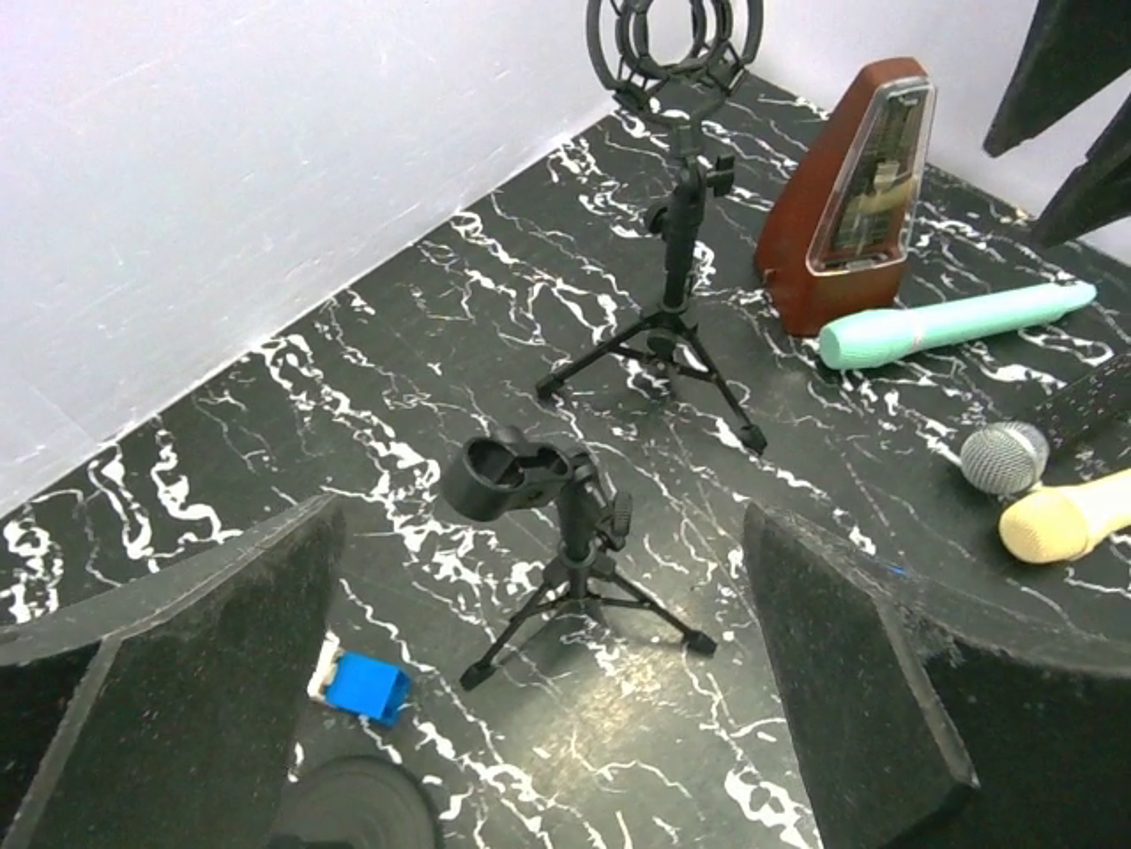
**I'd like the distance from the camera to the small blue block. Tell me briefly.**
Its depth is about 42.4 centimetres.

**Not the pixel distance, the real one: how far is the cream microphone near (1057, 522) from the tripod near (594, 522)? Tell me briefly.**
I get 32.4 centimetres.

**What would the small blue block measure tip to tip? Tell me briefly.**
About 4.6 centimetres, I think.

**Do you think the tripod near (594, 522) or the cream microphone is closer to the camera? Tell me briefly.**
The tripod is closer.

